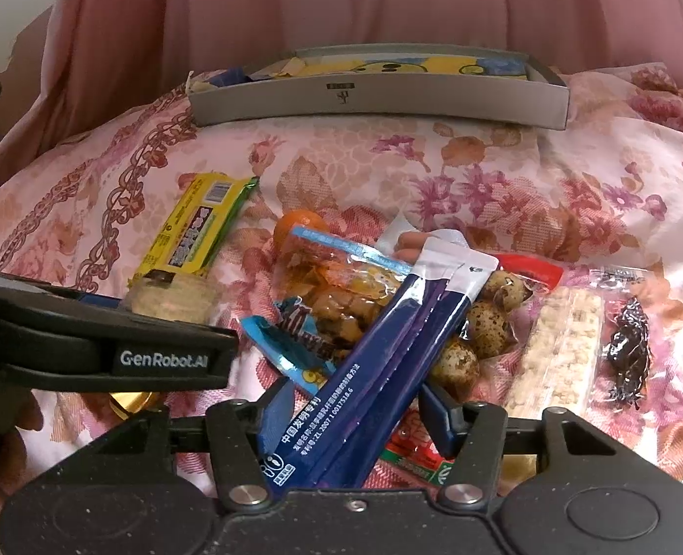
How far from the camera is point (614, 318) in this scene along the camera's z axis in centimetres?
17.6

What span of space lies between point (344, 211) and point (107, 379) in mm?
201

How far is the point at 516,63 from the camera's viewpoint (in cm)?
39.5

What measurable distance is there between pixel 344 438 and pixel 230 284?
134mm

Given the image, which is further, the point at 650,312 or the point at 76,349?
the point at 650,312

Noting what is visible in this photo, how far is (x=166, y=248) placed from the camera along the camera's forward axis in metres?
0.24

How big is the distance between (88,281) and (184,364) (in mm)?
202

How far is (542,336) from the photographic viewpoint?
154 millimetres

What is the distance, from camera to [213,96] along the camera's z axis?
312mm

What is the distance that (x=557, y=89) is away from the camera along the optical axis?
0.21 meters

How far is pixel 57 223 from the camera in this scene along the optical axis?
291 millimetres

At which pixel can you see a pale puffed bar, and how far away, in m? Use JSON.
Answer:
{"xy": [559, 350], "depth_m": 0.141}

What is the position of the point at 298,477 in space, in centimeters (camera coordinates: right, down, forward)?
(-1.5, 6.7, 11.0)

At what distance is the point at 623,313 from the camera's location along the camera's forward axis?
175mm

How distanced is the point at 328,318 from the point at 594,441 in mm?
135

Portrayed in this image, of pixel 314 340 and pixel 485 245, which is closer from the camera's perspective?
pixel 314 340

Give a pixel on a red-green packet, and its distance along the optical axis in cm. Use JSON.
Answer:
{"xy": [416, 453], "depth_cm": 13.6}

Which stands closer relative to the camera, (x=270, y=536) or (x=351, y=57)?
(x=270, y=536)

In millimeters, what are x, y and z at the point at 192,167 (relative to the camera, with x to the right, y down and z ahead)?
(-127, -95, 287)

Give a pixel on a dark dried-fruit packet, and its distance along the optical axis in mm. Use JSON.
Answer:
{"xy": [625, 350], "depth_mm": 154}
